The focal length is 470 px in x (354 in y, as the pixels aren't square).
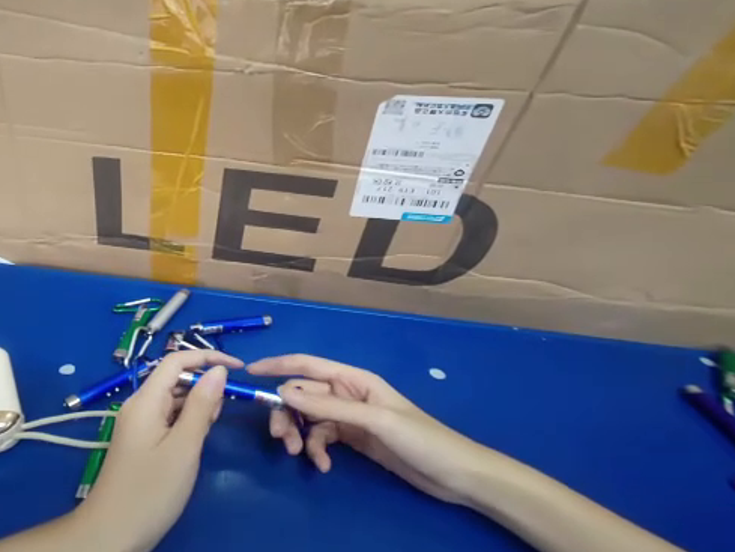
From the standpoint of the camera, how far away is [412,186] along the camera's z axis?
0.384 meters

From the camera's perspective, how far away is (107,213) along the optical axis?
1.228 feet

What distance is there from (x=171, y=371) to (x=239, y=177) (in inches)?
7.73

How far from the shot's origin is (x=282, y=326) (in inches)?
16.61

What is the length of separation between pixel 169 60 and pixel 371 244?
9.99 inches

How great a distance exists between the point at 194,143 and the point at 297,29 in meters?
0.128

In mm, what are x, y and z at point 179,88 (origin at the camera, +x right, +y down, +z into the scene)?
(-122, -170, 289)

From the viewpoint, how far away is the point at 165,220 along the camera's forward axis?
1.272 feet

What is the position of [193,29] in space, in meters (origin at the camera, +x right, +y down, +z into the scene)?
(-0.101, -0.206, 0.257)

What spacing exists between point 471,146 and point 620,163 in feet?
0.319

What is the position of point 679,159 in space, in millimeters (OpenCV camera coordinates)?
(196, -107, 390)

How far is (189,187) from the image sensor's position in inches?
14.21

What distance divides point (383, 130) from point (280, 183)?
0.301 ft

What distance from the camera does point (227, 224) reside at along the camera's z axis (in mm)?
396

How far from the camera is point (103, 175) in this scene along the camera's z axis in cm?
34.2

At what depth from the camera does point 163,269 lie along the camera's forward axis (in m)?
0.429

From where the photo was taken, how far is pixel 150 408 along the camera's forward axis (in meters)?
0.251
